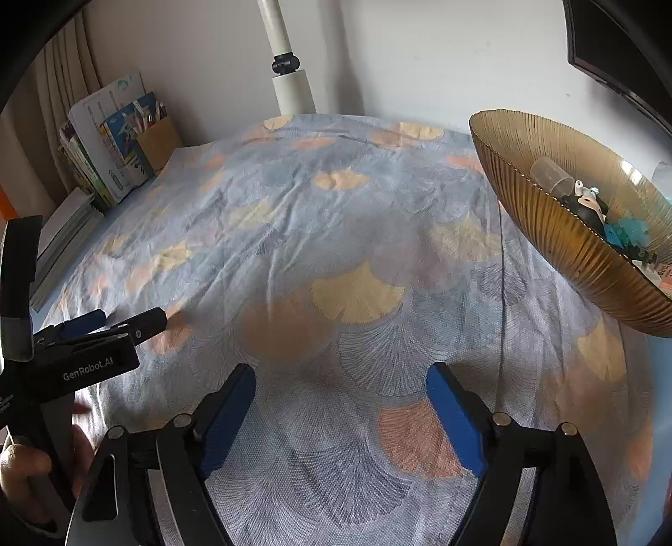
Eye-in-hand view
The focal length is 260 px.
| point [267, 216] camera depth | 8.7 in |
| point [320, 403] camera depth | 4.6 in |
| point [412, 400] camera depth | 4.3 in |
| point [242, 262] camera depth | 7.4 in |
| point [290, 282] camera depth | 6.6 in |
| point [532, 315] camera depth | 4.8 in |
